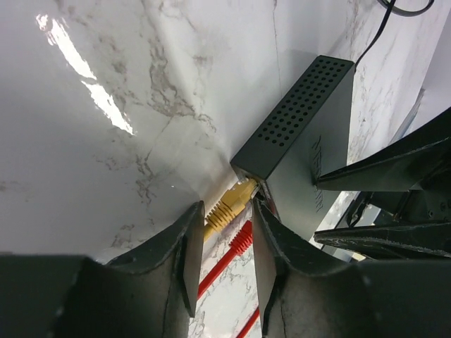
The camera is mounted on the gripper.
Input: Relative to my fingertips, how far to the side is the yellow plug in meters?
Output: Right by 0.003 meters
